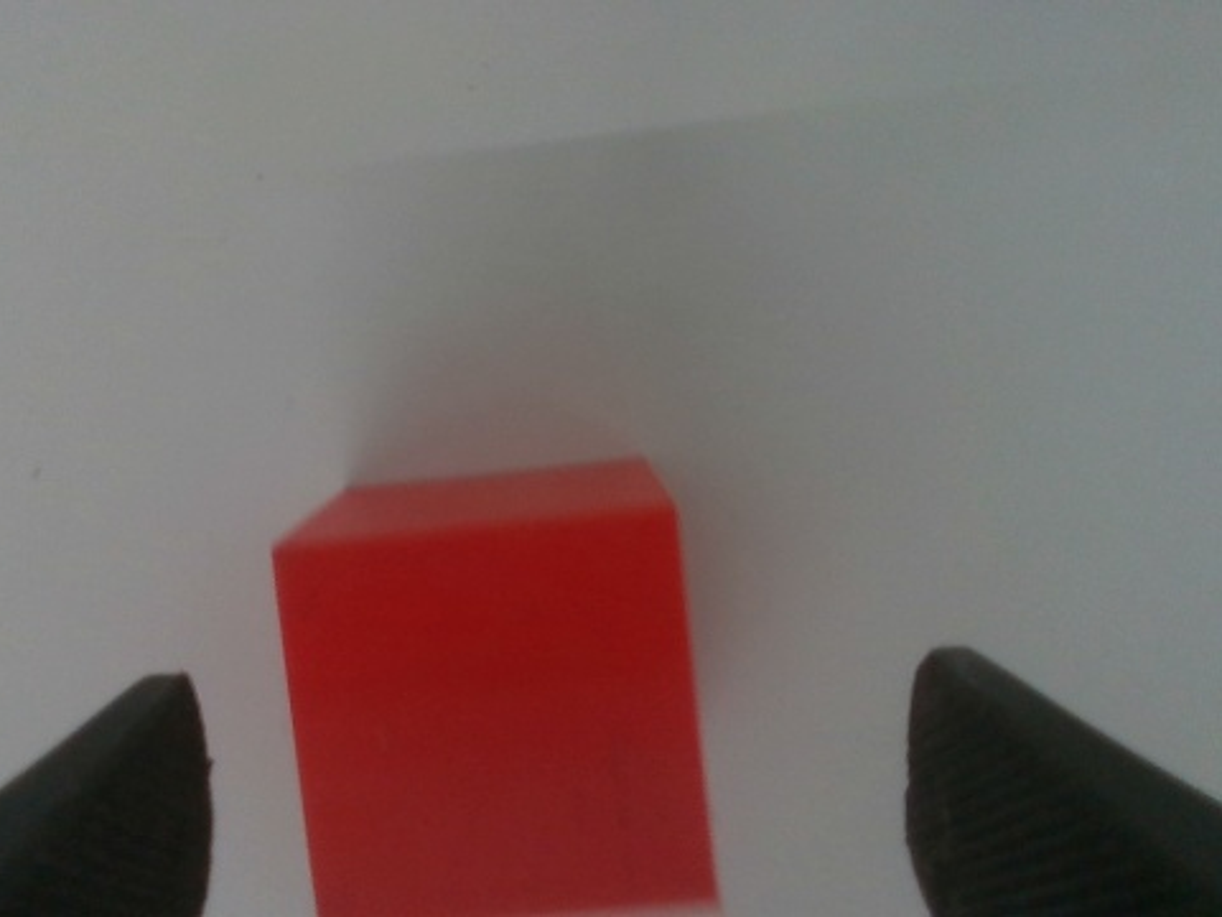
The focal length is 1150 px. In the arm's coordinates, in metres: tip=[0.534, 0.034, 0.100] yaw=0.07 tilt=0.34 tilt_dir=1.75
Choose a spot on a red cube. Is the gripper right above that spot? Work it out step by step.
Red cube: at (482, 589)
Going straight down, the gripper lands at: (579, 682)
Gap right in the picture ≈ -0.011 m
Gap up in the picture ≈ 0.013 m
Picture right, in the arm's axes = (cos(yaw), sin(yaw)) = (cos(0.07), sin(0.07)) = (0.998, 0.070)
Picture up, in the arm's axes = (-sin(yaw), cos(yaw)) = (-0.070, 0.998)
Move = gap right * picture right + gap up * picture up = -0.011 * (0.998, 0.070) + 0.013 * (-0.070, 0.998) = (-0.012, 0.012) m
Goal = tip + move = (0.534, 0.034) + (-0.012, 0.012) = (0.522, 0.046) m
Distance to move = sqrt((-0.012)^2 + 0.012^2) = 0.017 m
Lined up (within 0.02 m)? 0.017 < 0.02, so yes
